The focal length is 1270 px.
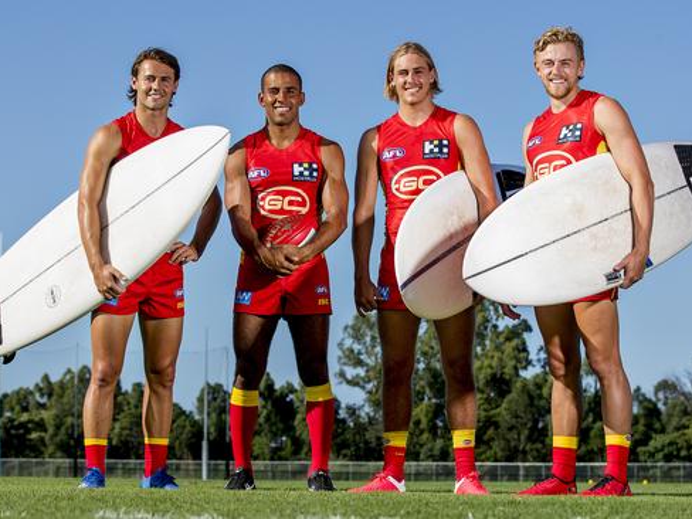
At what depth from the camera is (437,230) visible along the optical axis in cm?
614

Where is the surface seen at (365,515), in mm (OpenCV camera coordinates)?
(69, 918, 4539)

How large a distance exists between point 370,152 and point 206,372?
840 inches

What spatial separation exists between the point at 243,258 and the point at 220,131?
691 mm

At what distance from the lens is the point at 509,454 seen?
3691cm

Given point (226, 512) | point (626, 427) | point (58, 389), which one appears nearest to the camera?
point (226, 512)

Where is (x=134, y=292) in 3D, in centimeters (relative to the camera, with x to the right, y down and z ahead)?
(-109, 17, 651)

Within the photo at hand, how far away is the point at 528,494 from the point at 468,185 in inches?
60.3

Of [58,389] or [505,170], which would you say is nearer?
[505,170]

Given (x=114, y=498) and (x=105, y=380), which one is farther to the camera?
(x=105, y=380)

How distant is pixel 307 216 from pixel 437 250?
70 cm

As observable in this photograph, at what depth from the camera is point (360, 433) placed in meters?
36.2

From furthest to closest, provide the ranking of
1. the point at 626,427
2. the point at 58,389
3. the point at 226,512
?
1. the point at 58,389
2. the point at 626,427
3. the point at 226,512

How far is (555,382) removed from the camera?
5.96m

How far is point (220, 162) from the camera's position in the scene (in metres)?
6.41

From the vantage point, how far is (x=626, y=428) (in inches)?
228

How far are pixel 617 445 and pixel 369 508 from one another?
5.07 ft

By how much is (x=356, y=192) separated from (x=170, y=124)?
1.15m

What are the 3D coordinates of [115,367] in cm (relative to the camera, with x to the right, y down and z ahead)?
(-118, 56, 649)

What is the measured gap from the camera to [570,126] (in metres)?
5.99

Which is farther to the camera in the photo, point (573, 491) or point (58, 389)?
point (58, 389)

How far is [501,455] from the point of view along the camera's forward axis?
120 ft

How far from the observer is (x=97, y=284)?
6.30 meters
